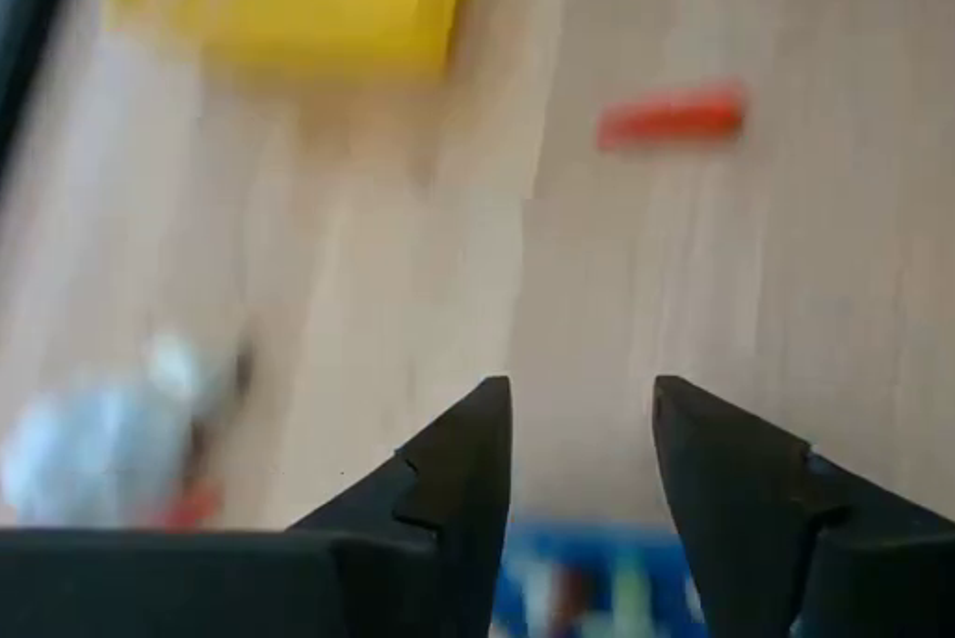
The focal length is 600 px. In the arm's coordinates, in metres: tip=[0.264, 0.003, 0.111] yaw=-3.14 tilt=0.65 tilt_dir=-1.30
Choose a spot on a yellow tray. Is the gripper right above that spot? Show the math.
Yellow tray: pixel (301, 21)
Where the gripper would land: (621, 448)
Error right in the picture ≈ -0.120 m
Error up in the picture ≈ 0.169 m
Picture right, in the arm's axes = (cos(yaw), sin(yaw)) = (cos(-3.14), sin(-3.14)) = (-1.000, -0.002)
Picture up, in the arm's axes = (-sin(yaw), cos(yaw)) = (0.002, -1.000)
Move = error right * picture right + error up * picture up = -0.120 * (-1.000, -0.002) + 0.169 * (0.002, -1.000) = (0.120, -0.169) m
Target = tip + move = (0.264, 0.003) + (0.120, -0.169) = (0.384, -0.166) m
Distance to move = sqrt(0.120^2 + (-0.169)^2) = 0.207 m
Lined up (within 0.02 m)? 0.207 >= 0.02, so no
